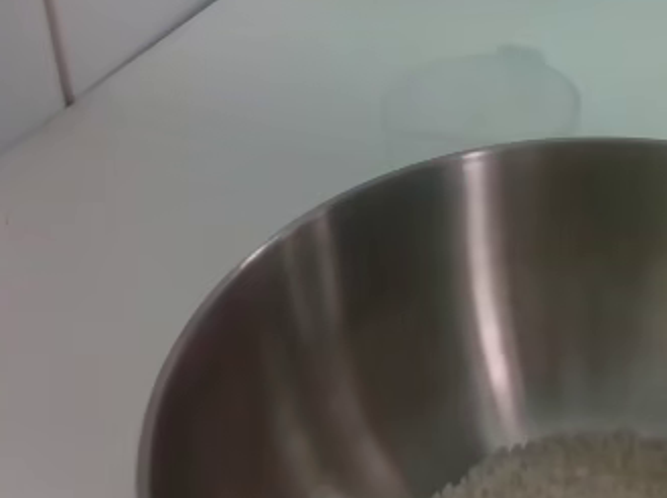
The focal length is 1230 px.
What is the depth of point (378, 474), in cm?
35.9
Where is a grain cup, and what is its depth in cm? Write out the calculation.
Pixel: (483, 98)
Opposite edges: (382, 118), (572, 84)
Apparent span = √((572 − 382)² + (118 − 84)²) = 193 px
Actual span ≈ 9.5 cm
Distance from the camera = focal length × actual span ÷ apparent span = 1230 × 9.5 ÷ 193 = 60.5 cm
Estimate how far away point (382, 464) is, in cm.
36.1
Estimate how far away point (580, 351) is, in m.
0.39
